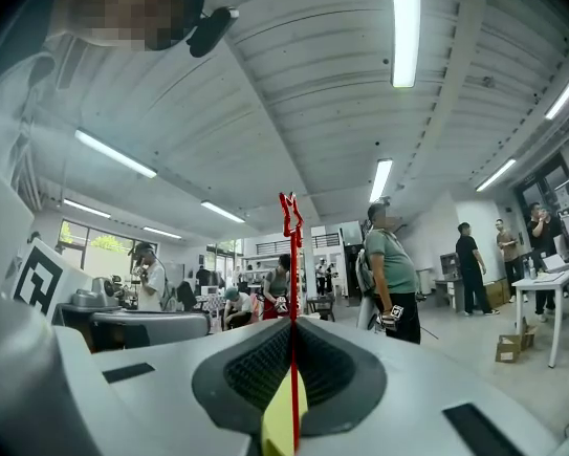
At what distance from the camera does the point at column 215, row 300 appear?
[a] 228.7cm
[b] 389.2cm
[b] 389.2cm
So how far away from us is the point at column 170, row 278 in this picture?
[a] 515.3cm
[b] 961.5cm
[a] 515.3cm
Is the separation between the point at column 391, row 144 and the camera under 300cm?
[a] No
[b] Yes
[b] Yes
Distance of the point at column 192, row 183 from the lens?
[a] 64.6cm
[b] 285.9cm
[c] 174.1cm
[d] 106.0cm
[b] 285.9cm
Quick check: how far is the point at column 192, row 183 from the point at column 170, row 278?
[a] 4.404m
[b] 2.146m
[a] 4.404m
